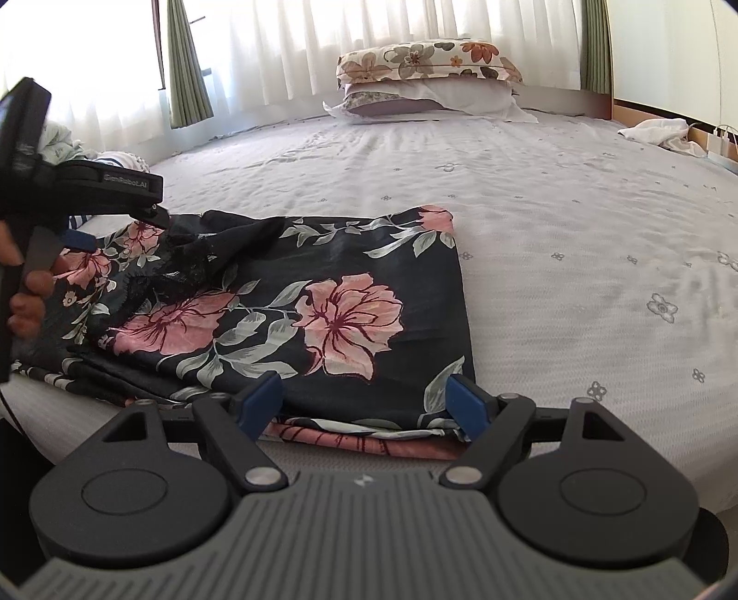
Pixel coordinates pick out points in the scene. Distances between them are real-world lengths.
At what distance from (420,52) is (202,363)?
126.4cm

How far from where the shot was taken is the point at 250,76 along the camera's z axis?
146.7 cm

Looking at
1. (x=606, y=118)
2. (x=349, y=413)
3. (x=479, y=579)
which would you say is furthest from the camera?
(x=606, y=118)

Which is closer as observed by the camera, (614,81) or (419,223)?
(419,223)

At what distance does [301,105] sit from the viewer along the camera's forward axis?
1.571 meters

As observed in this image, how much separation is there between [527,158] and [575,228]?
33.8 centimetres

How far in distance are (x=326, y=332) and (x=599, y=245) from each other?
0.877 ft

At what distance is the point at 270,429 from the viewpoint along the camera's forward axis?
0.151 m

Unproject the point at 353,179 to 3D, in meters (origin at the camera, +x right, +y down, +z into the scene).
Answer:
(-0.018, -0.173, 0.502)

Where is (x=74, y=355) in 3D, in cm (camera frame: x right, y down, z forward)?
(-23.5, 5.0, 20.2)

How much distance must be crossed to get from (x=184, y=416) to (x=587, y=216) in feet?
1.356

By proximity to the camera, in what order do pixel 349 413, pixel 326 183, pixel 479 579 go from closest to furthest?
pixel 479 579 < pixel 349 413 < pixel 326 183

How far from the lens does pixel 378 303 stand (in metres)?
0.222

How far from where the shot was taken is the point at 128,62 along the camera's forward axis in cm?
110.3

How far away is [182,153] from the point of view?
1.505 m

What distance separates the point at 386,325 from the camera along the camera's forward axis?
0.204 metres

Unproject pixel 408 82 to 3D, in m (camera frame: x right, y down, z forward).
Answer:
(0.157, -0.763, 1.071)

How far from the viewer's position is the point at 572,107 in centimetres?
135.9

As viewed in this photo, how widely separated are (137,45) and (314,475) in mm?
2062

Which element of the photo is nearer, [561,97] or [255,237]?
[255,237]

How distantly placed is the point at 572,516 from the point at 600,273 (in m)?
0.256

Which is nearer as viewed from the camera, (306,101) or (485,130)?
(485,130)

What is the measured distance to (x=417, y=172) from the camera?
506mm
